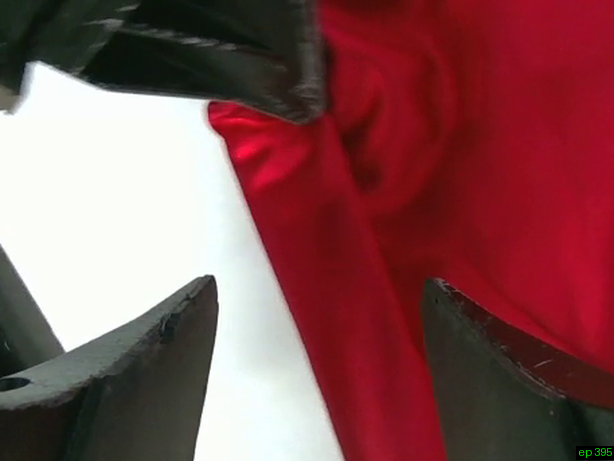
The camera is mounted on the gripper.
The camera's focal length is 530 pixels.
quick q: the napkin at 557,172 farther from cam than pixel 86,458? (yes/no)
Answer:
Yes
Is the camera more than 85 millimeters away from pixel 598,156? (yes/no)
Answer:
Yes
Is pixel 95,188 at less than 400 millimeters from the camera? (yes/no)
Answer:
Yes
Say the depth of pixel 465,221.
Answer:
Approximately 200 millimeters
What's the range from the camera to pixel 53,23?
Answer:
Approximately 106 millimeters
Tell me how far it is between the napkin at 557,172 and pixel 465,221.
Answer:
Approximately 38 millimeters
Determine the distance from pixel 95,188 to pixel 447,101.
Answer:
Approximately 143 millimeters
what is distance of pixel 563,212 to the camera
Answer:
Approximately 196 millimeters
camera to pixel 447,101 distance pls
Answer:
Approximately 194 millimeters
